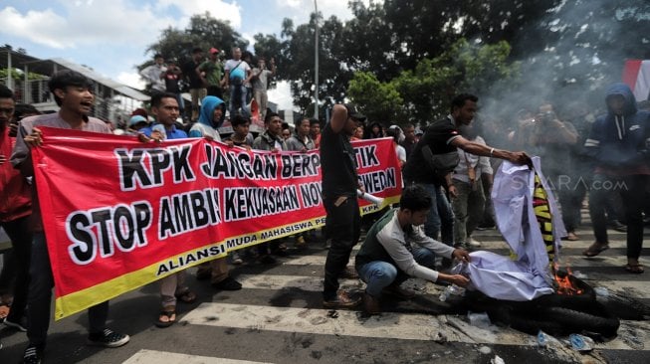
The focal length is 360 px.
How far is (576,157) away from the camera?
5672mm

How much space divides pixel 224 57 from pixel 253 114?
29.1 meters

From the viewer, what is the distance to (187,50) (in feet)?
107

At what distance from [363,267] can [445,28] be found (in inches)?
1049

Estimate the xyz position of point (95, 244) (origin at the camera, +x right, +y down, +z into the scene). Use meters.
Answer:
(-1.70, 0.46, 2.67)

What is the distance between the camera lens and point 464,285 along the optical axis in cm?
288

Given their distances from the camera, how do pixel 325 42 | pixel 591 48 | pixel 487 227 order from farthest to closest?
pixel 325 42 > pixel 591 48 > pixel 487 227

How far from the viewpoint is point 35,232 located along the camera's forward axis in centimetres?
245

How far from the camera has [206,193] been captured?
3.65m

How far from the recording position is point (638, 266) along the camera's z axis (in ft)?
12.8

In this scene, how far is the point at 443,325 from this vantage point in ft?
9.34

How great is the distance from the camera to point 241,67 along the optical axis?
31.9 ft

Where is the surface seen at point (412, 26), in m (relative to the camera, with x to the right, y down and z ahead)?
(6.42, -11.42, 26.52)

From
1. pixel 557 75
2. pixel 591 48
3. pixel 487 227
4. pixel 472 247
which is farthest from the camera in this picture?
pixel 557 75

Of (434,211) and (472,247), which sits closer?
(434,211)

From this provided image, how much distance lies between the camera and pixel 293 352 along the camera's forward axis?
2.58 meters

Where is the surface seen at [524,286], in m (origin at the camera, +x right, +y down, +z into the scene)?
(1.49, 0.79, 2.71)

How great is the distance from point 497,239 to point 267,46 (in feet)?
109

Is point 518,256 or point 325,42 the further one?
point 325,42

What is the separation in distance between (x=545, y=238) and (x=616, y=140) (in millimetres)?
2137

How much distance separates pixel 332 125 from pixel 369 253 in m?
1.17

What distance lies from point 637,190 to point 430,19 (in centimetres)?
2498
